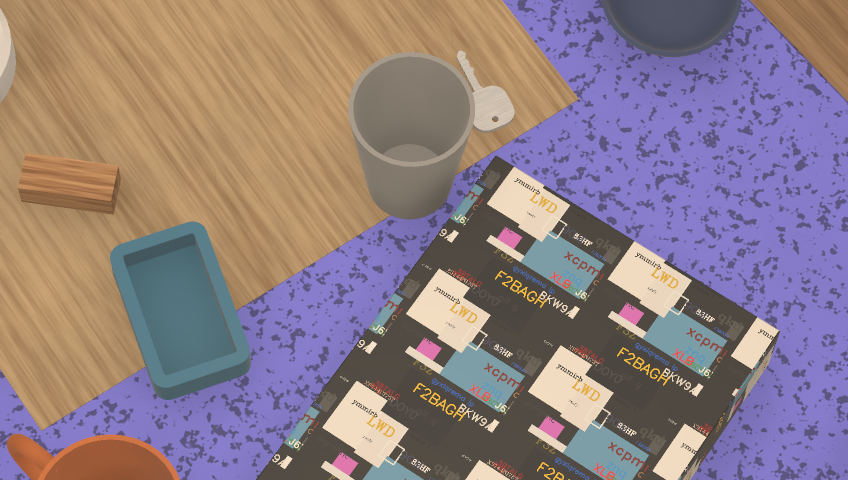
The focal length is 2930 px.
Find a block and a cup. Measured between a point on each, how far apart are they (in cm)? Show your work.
Block: at (69, 183), depth ~ 174.7 cm
Cup: at (410, 128), depth ~ 176.3 cm
Difference across the image ~ 20.6 cm
Depth difference = 176.3 - 174.7 = 1.6 cm
Straight-line distance = sqrt(difference across the image**2 + depth difference**2) = sqrt(20.6**2 + 1.6**2) = 20.7 cm
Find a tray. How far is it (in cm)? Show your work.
Location: (180, 310)
Opposite edges: (154, 233), (207, 386)
Size in the image = sqrt((207 - 154)**2 + (386 - 233)**2) = 162 px
Real size ~ 9.8 cm
Distance = focal length * real size / size in the image = 2930 * 9.8 / 162 = 177.2 cm
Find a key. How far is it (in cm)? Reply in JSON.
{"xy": [487, 101], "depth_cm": 179.1}
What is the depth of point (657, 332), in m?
1.678
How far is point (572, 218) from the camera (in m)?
1.705
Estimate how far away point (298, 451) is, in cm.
164.6
